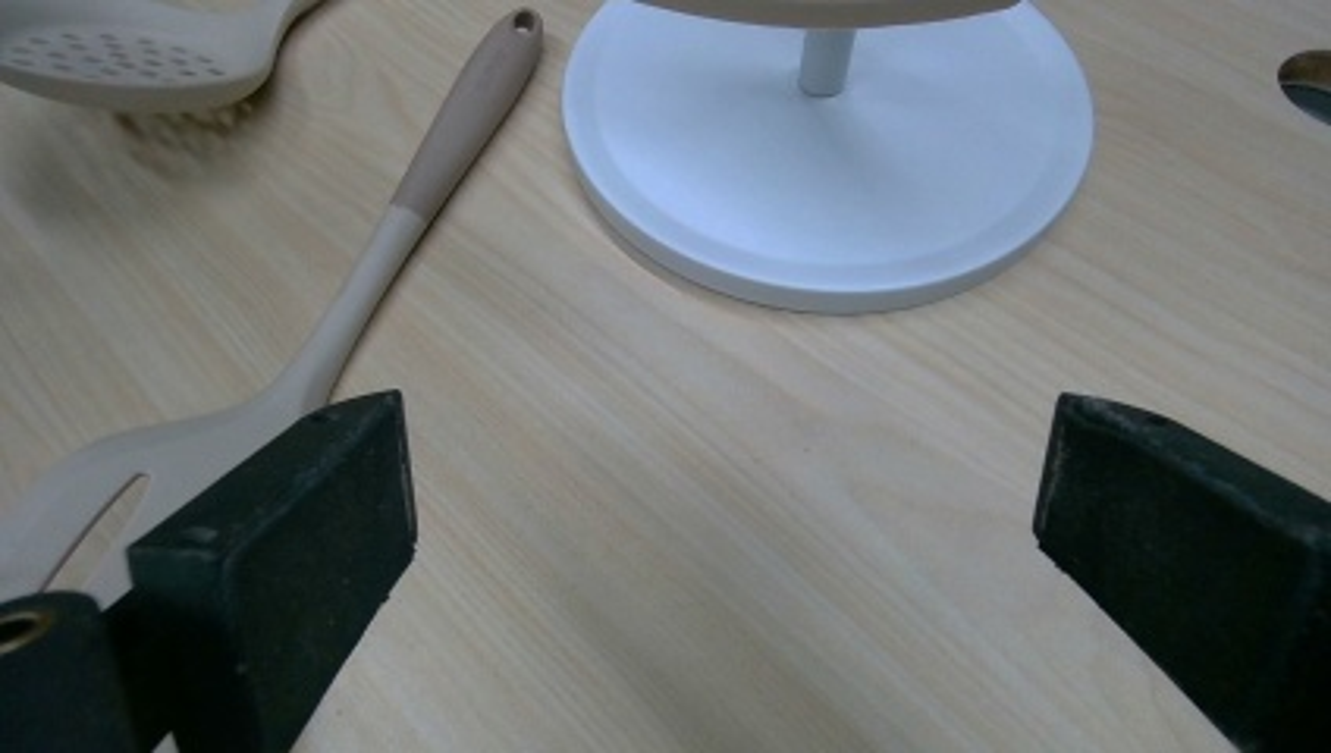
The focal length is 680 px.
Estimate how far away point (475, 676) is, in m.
0.187
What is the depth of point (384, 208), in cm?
26.7
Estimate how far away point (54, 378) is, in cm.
23.7
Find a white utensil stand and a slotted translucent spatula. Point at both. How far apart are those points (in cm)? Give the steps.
White utensil stand: pixel (833, 170), depth ≈ 25.1 cm
Slotted translucent spatula: pixel (130, 54), depth ≈ 28.4 cm
Offset across the image ≈ 29.3 cm
Depth offset = 28.4 − 25.1 = 3.3 cm
Distance = √(offset across the image² + depth offset²) = √(29.3² + 3.3²) = 29.5 cm
